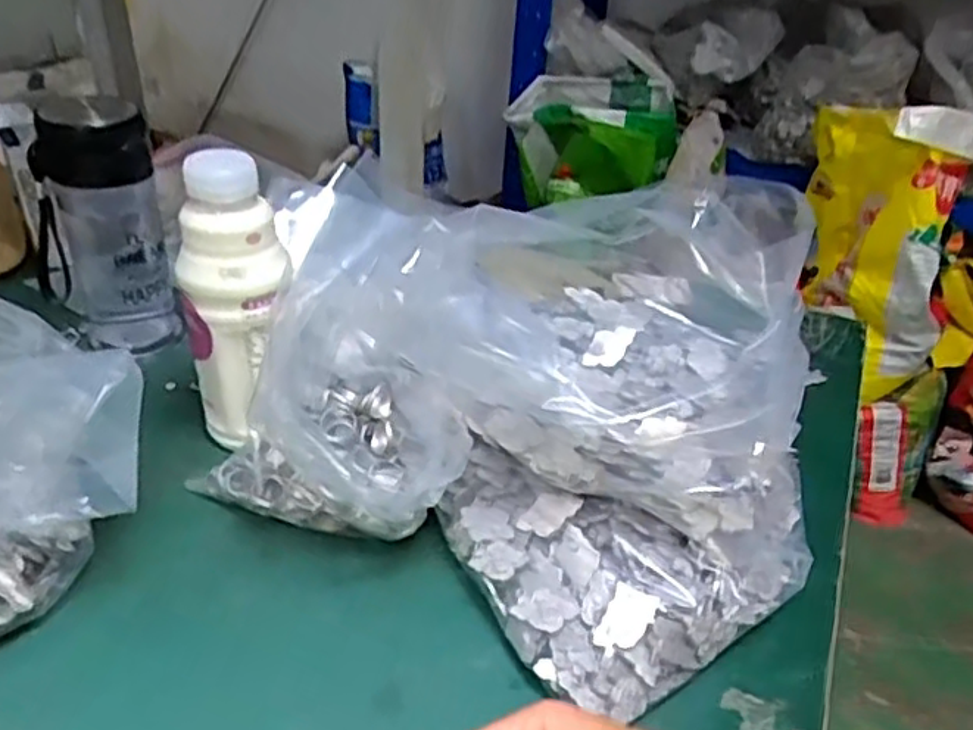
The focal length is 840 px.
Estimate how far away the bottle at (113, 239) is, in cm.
61.7
